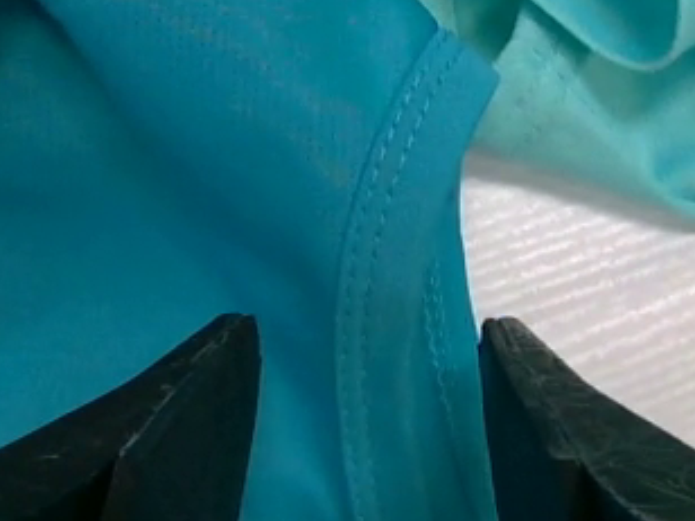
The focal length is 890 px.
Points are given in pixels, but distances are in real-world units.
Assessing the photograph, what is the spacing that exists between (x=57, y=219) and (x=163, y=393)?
83 millimetres

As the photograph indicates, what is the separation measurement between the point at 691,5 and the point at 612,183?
4.0cm

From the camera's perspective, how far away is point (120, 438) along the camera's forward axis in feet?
0.30

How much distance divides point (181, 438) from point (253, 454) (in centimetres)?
7.2

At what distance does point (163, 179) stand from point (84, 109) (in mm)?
22

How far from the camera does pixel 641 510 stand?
65 mm

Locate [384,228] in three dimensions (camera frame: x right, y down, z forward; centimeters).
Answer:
(0.6, -0.5, 14.6)

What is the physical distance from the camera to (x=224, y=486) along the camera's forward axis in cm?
12.4

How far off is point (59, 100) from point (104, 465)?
10.9 cm

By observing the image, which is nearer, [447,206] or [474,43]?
[447,206]

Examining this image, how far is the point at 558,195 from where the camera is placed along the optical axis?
181 millimetres

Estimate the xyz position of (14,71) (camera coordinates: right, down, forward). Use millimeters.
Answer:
(-65, -37, 176)

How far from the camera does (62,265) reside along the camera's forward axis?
17.7 cm

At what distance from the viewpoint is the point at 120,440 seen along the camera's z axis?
0.302 ft

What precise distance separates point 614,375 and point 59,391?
110 mm

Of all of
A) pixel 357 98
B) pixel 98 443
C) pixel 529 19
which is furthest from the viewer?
pixel 529 19

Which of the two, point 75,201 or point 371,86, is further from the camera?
point 75,201

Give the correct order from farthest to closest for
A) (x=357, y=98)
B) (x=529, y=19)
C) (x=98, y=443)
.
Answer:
(x=529, y=19) > (x=357, y=98) > (x=98, y=443)

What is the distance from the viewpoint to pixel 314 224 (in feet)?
0.48

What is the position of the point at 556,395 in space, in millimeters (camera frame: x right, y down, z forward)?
(25, 16, 104)

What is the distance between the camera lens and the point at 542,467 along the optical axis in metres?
0.09

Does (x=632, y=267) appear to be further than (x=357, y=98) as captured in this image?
Yes

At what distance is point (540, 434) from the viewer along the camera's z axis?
0.300 ft
